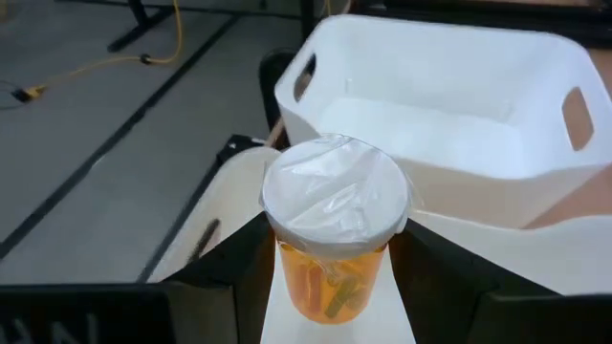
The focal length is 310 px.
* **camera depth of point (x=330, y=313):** 11.7 cm
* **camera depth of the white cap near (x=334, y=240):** 8.3 cm
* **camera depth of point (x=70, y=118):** 173.5 cm
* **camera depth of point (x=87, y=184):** 140.4 cm
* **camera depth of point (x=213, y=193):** 14.9 cm
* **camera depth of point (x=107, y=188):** 138.5 cm
